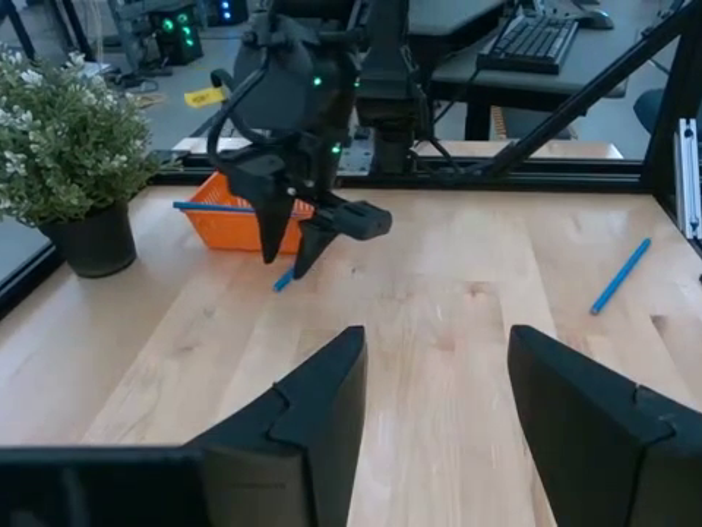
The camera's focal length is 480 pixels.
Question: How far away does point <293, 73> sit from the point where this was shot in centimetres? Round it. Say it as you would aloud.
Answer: thirty-six centimetres

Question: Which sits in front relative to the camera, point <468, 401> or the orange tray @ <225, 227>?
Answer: point <468, 401>

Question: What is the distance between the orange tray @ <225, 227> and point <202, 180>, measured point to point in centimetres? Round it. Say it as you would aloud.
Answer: twenty centimetres

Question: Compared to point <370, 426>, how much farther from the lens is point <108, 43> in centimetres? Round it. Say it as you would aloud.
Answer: three hundred seventy-seven centimetres

